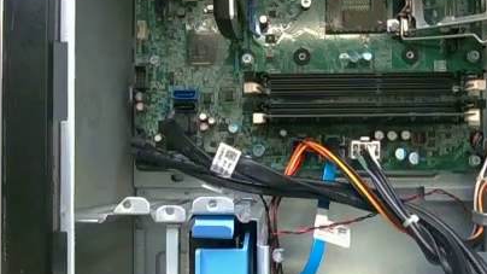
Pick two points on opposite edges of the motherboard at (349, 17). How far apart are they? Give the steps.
Real size ≈ 23.6 cm
Edge pixels: (137, 13), (483, 20)
Apparent size = √((483 - 137)² + (20 - 13)²) = 346 px
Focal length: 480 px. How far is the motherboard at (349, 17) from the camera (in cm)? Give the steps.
Depth = focal length · real size / apparent size = 480 · 23.6 / 346 = 32.7 cm
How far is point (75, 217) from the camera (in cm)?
20.1
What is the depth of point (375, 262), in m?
0.350
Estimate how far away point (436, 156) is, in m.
0.330
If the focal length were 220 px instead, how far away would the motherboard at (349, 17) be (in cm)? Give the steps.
Depth = focal length · real size / apparent size = 220 · 23.6 / 346 = 15.0 cm
